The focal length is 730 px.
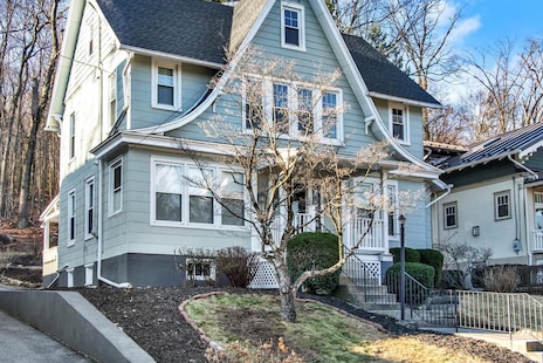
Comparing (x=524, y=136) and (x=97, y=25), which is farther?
(x=524, y=136)

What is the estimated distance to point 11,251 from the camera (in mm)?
31575

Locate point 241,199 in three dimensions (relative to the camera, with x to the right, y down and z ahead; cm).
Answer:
(-71, 43, 1731)

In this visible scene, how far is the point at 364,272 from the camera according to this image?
17.5 metres

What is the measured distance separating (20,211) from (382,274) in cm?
2341

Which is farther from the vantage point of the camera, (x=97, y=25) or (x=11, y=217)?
(x=11, y=217)

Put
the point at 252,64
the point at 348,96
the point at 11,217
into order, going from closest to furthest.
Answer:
the point at 252,64 < the point at 348,96 < the point at 11,217

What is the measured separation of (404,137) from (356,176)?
4.47m

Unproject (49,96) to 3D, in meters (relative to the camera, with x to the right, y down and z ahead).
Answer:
(-11.58, -4.43, 37.78)

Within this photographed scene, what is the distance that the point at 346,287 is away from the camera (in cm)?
1672

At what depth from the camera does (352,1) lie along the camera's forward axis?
127ft

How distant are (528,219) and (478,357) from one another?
52.3 ft

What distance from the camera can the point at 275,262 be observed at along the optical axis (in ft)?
42.6

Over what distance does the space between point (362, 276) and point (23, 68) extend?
2919cm

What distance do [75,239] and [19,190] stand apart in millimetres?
26124

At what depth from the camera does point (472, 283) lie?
81.5 ft

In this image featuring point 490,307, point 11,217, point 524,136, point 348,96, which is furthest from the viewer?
point 11,217

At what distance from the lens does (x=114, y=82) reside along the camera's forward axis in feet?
63.6

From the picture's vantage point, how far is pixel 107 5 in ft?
63.1

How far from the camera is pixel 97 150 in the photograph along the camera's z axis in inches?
712

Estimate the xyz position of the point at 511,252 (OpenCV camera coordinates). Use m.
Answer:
(8.74, 2.57, 26.71)

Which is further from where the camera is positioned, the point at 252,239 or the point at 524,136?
the point at 524,136

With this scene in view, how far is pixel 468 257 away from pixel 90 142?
45.4ft
